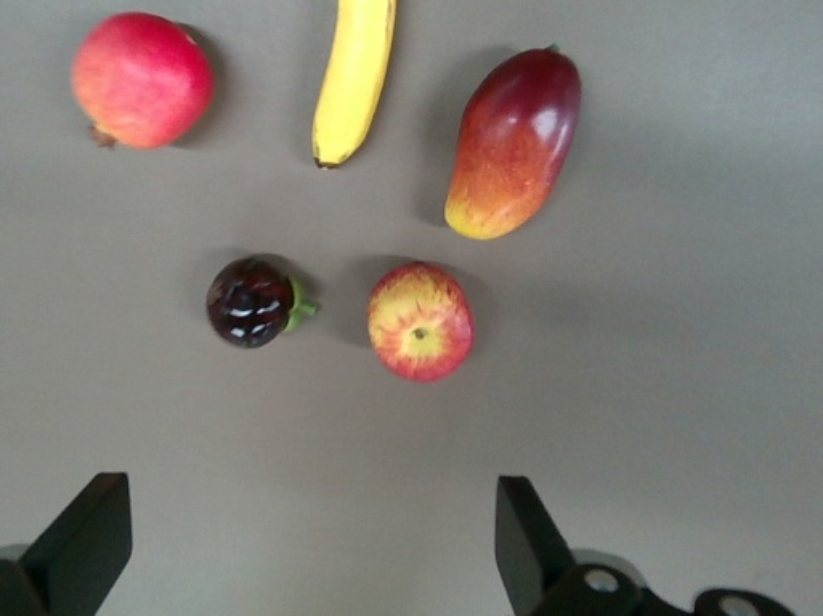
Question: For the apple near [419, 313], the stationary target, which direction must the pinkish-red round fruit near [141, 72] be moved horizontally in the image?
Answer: Right.

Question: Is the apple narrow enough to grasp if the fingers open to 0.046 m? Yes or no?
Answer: No.

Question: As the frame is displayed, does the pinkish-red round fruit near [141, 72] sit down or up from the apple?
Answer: Up.

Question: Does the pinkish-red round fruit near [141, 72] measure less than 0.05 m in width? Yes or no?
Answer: No.

